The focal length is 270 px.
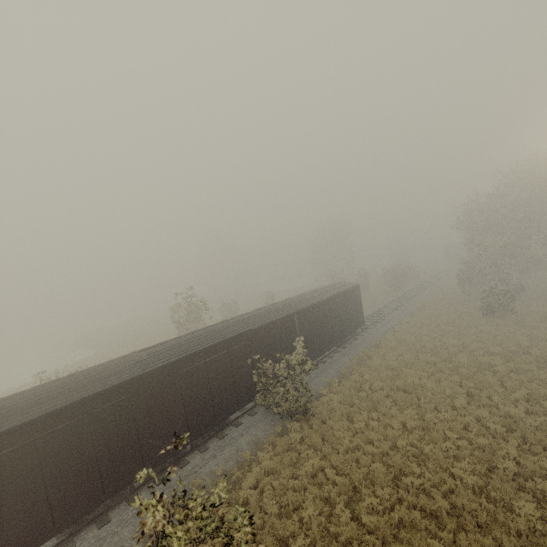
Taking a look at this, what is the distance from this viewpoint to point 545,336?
757 inches

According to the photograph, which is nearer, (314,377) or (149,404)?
(149,404)

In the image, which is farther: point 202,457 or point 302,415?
point 302,415

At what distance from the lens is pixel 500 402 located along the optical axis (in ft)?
42.1

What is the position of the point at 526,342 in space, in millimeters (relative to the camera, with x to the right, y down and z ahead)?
(17401, 4740, 18844)

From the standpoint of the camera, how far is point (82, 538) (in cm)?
923

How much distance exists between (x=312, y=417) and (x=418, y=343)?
1221cm

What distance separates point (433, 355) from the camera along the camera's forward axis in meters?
19.7

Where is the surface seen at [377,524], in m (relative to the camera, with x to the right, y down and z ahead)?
(3.22, 7.77, 8.48)

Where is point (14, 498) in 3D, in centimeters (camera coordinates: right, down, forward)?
(-722, 627, 761)

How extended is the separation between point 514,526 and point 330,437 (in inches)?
248

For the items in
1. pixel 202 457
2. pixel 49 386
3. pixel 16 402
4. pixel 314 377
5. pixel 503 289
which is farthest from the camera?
pixel 503 289

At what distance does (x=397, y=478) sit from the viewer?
411 inches

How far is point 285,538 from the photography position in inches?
348

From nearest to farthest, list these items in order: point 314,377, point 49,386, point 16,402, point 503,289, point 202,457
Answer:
1. point 16,402
2. point 49,386
3. point 202,457
4. point 314,377
5. point 503,289

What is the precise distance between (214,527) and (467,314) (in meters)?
29.0

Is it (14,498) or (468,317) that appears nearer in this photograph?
(14,498)

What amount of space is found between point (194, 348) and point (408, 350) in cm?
1640

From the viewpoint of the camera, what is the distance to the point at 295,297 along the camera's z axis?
20547 mm

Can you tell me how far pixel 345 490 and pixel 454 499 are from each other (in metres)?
3.37

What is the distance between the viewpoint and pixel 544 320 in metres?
22.8

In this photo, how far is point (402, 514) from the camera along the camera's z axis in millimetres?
8609
